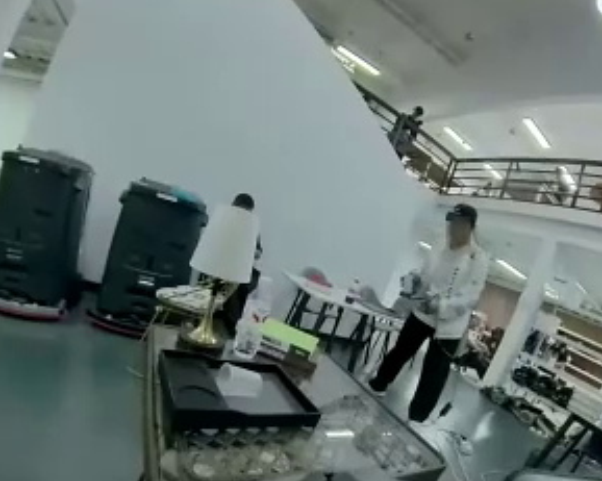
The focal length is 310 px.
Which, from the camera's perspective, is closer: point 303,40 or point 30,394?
point 30,394

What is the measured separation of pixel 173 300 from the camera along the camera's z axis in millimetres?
1639

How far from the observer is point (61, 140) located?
228.5 centimetres

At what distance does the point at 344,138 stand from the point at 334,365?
284.2 cm

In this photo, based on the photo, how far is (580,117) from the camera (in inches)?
152.07

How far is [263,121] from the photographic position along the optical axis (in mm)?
2986

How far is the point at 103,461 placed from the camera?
2.974 ft

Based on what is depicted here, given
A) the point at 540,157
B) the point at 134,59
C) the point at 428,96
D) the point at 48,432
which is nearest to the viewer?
the point at 48,432

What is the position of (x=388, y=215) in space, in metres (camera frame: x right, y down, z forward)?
(1.040, -0.321, 3.761)

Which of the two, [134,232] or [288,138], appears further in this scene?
[288,138]

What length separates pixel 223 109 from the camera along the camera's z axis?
9.253ft

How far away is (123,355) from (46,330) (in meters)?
0.56

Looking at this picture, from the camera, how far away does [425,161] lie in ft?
19.18

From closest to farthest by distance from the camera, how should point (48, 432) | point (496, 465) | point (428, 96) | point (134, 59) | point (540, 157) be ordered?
point (48, 432) → point (496, 465) → point (134, 59) → point (540, 157) → point (428, 96)

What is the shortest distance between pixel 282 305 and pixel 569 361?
3944 mm

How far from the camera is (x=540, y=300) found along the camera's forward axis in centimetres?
362.0

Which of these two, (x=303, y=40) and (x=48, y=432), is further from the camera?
(x=303, y=40)

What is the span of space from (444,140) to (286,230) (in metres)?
4.53

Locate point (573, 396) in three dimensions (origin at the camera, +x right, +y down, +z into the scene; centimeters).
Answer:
(158.2, 80.3, 128.4)

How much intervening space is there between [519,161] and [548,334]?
2.90 m

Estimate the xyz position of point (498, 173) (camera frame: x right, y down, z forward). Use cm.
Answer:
(344.7, -133.0, 513.9)

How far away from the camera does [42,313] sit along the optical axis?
5.674ft

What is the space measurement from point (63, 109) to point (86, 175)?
2.803ft
